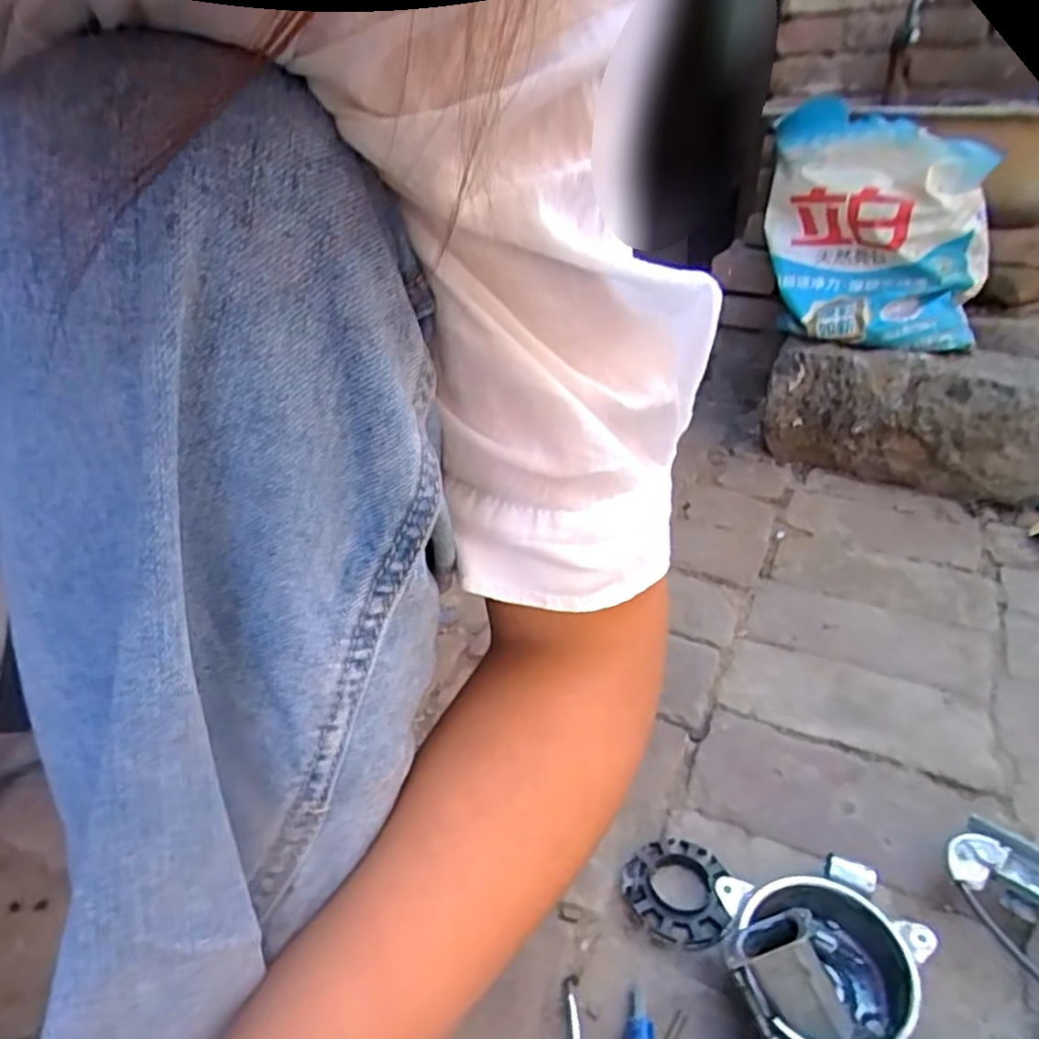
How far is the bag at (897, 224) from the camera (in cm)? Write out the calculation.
Opposite edges: (841, 98), (841, 344)
True span ~ 36.8 cm
Span in the image = 344 - 98 = 246 px
Focal length ~ 710 px
Distance from the camera = focal length * true span / span in the image = 710 * 36.8 / 246 = 106.2 cm
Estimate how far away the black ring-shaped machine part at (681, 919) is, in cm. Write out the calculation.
Opposite edges: (675, 838), (675, 946)
True span ~ 7.7 cm
Span in the image = 946 - 838 = 108 px
Distance from the camera = focal length * true span / span in the image = 710 * 7.7 / 108 = 50.6 cm
